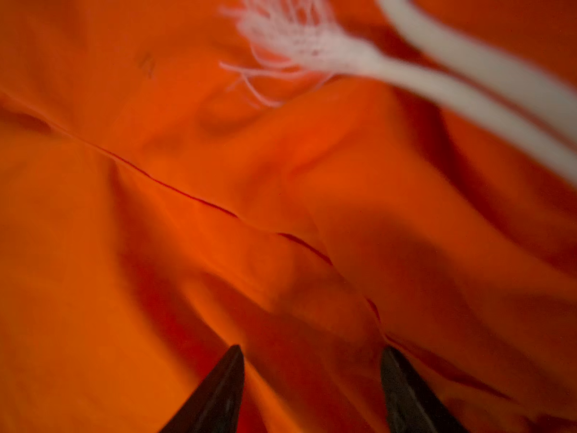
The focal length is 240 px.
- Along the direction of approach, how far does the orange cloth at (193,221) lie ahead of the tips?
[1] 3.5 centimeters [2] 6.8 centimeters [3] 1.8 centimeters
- 1
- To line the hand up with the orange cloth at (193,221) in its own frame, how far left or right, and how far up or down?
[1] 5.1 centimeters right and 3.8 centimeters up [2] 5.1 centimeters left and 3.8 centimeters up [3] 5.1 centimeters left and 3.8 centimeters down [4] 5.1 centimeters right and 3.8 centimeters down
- 2
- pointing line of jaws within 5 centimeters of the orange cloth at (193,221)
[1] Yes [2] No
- 2
